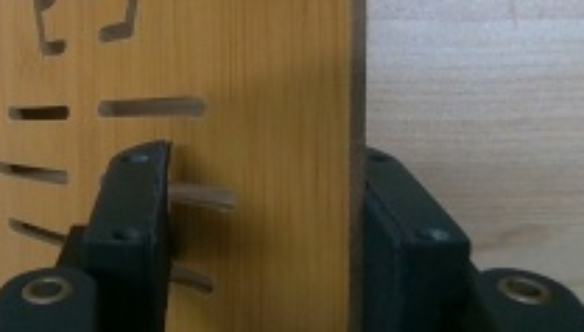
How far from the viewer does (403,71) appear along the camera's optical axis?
0.554 ft

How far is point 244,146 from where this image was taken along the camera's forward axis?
0.090 meters

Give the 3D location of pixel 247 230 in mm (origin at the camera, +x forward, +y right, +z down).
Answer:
(90, -7, 10)

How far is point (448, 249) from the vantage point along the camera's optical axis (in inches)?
3.02

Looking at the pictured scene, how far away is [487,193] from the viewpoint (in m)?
0.170

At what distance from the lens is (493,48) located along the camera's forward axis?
0.549 ft

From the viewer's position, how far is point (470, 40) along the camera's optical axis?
16.7 centimetres

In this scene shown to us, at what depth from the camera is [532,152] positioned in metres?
0.169

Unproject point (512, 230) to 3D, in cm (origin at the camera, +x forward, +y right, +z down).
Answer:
(17.1, 5.7, 1.7)

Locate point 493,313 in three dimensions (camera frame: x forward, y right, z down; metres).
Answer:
(0.073, 0.022, 0.017)

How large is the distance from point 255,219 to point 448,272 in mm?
27

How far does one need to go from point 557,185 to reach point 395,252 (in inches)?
4.27

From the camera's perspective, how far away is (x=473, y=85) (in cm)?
16.8

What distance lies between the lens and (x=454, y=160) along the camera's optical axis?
0.170 metres
